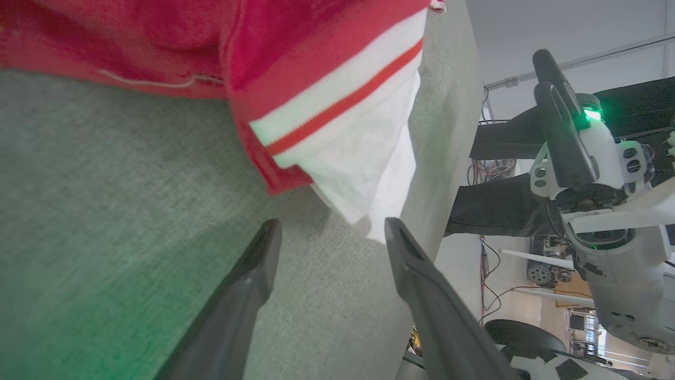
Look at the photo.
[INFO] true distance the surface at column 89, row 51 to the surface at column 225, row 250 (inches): 3
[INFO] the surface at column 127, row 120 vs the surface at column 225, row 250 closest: surface at column 127, row 120
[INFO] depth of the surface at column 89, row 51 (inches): 3
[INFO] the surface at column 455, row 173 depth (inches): 13
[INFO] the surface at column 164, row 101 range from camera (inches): 4
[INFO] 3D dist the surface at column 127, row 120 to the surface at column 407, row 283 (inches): 4
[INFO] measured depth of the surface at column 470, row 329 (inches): 2
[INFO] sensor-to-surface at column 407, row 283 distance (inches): 3
